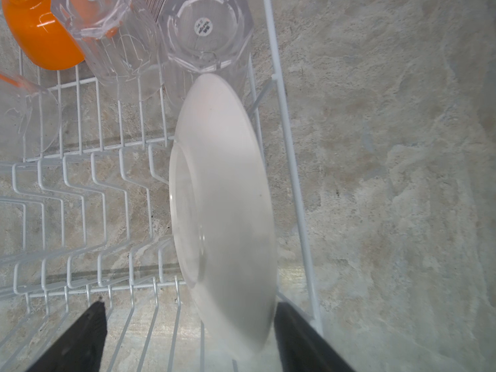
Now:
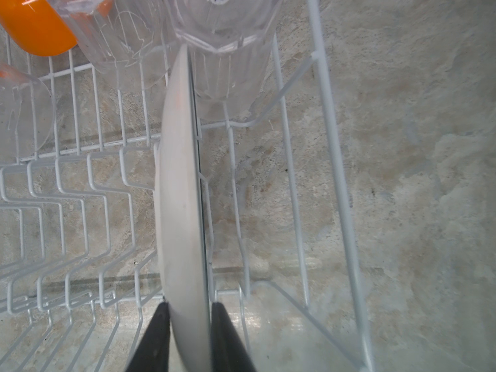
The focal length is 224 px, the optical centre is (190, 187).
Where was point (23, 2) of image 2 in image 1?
[38, 24]
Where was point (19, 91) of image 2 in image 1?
[30, 99]
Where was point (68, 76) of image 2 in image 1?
[73, 88]
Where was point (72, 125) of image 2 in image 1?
[76, 130]
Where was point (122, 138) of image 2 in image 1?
[120, 143]
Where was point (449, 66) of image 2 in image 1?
[396, 89]
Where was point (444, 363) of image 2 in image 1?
[400, 344]
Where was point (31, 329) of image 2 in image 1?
[27, 320]
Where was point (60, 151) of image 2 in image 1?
[64, 153]
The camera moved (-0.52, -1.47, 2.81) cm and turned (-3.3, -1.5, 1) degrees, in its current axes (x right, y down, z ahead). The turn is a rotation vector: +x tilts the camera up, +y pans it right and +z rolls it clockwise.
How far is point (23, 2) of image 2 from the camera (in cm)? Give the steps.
Match in image 1: (38, 24)
Lens distortion: small, but non-square pixels can throw off triangulation
Depth ≈ 19.8 cm
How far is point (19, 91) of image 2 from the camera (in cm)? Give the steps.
Match in image 1: (30, 99)
Lens distortion: small, but non-square pixels can throw off triangulation
Depth ≈ 20.4 cm
